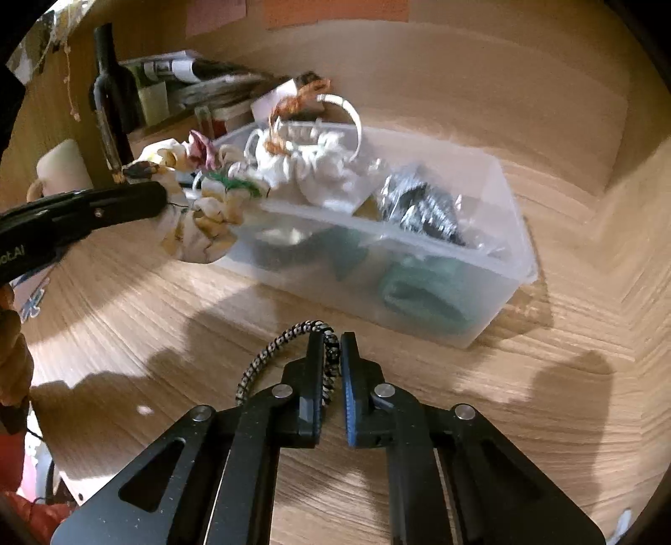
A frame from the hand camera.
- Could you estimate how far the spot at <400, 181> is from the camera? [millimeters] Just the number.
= 137
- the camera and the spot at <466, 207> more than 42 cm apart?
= no
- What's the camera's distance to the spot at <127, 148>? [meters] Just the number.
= 0.215
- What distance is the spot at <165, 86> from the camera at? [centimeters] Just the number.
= 21.3
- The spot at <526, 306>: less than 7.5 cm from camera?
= no
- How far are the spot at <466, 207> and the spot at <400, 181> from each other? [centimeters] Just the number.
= 12.2
